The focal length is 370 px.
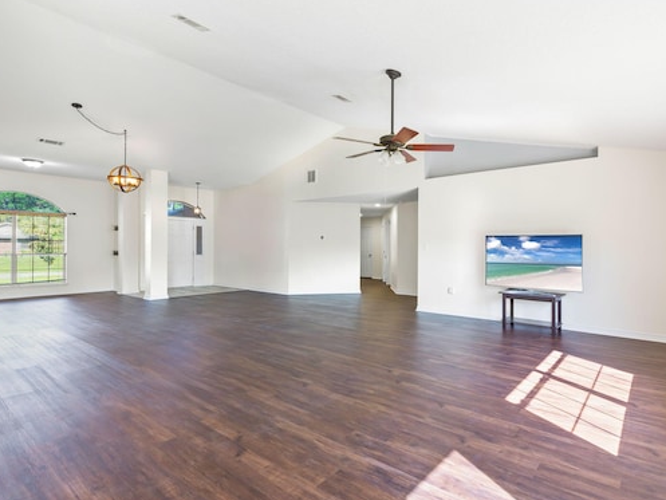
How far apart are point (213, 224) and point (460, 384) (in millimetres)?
10064

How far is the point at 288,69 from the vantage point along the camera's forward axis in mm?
4531

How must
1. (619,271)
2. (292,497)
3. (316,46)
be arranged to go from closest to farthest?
(292,497) → (316,46) → (619,271)

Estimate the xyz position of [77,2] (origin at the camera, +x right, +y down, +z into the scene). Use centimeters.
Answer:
(-247, -242, 388)

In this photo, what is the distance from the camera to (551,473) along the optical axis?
6.54 ft

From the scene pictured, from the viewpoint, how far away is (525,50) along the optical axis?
2.82 m

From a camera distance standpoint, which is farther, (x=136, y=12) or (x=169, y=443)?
(x=136, y=12)

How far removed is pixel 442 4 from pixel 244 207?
899 centimetres

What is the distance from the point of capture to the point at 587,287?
512cm

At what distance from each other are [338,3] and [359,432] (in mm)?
3132

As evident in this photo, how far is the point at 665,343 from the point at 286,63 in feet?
19.4

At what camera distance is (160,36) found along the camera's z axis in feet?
14.3

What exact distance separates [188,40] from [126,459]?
4069mm

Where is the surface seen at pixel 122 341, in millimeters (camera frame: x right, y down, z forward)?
(-2746, 1205, 5236)

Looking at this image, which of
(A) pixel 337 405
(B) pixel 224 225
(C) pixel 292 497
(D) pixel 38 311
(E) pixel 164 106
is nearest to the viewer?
(C) pixel 292 497

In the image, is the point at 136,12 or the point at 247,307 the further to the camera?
the point at 247,307

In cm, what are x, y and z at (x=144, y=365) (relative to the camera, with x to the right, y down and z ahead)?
(-197, 122, 417)

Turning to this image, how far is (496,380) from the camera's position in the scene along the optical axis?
11.2ft

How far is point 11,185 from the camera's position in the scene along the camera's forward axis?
30.2ft

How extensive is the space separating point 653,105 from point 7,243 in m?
12.1

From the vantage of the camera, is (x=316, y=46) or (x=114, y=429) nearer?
(x=114, y=429)

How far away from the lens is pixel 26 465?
232 cm

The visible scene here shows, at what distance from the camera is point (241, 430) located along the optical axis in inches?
104
